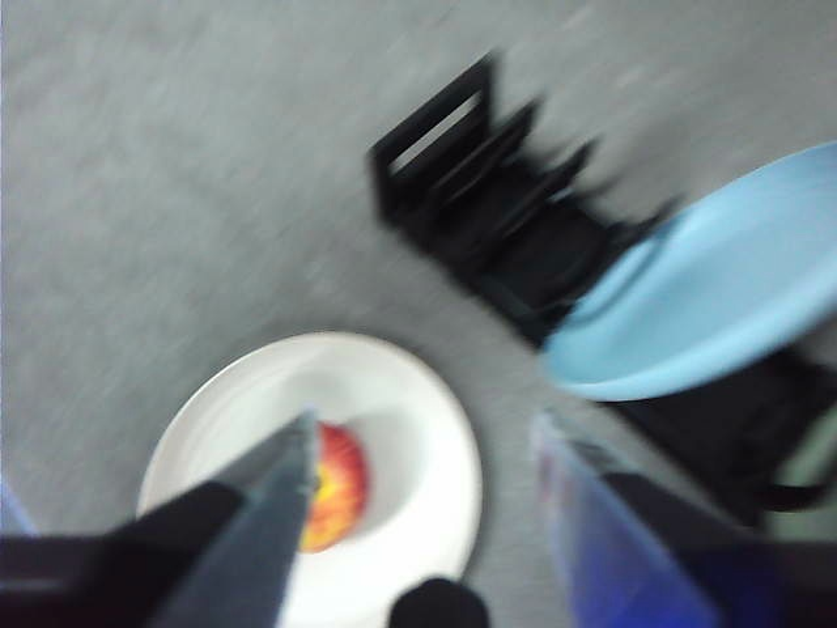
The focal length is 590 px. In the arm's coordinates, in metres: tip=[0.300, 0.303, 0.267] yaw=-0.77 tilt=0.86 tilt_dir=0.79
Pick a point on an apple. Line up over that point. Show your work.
Apple: pixel (338, 500)
Going straight down, the gripper lands at: (418, 549)
Error right in the picture ~ -0.046 m
Error up in the picture ~ 0.023 m
Picture right, in the arm's axes = (cos(yaw), sin(yaw)) = (cos(-0.77), sin(-0.77)) = (0.718, -0.696)
Picture up, in the arm's axes = (-sin(yaw), cos(yaw)) = (0.696, 0.718)
Move = error right * picture right + error up * picture up = -0.046 * (0.718, -0.696) + 0.023 * (0.696, 0.718) = (-0.017, 0.049) m
Goal = tip + move = (0.300, 0.303) + (-0.017, 0.049) = (0.283, 0.352) m
Distance to move = sqrt((-0.017)**2 + 0.049**2) = 0.052 m
Lined up before the move (within 0.02 m)? 0.052 >= 0.02, so no
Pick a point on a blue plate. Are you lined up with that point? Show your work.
Blue plate: pixel (734, 278)
Going straight down, the gripper lands at: (418, 549)
Error right in the picture ~ 0.143 m
Error up in the picture ~ 0.104 m
Picture right, in the arm's axes = (cos(yaw), sin(yaw)) = (cos(-0.77), sin(-0.77)) = (0.718, -0.696)
Picture up, in the arm's axes = (-sin(yaw), cos(yaw)) = (0.696, 0.718)
Move = error right * picture right + error up * picture up = 0.143 * (0.718, -0.696) + 0.104 * (0.696, 0.718) = (0.175, -0.025) m
Goal = tip + move = (0.300, 0.303) + (0.175, -0.025) = (0.475, 0.278) m
Distance to move = sqrt(0.175**2 + (-0.025)**2) = 0.177 m
Lined up (within 0.02 m)? 0.177 >= 0.02, so no
